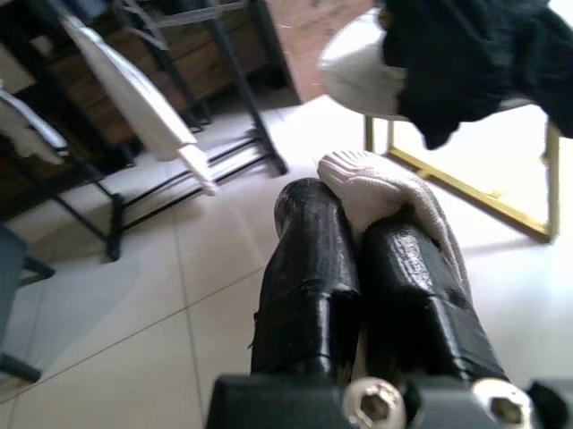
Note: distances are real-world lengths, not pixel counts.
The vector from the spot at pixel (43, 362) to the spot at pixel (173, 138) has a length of 754 mm.
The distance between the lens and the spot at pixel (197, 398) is 821 mm.
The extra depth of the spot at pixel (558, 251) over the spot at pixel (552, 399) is 705 mm.
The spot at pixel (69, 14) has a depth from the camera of 873 mm.
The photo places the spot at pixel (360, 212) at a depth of 71 mm.
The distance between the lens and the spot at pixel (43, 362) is 1049 mm.
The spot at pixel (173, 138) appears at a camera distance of 1022 mm.
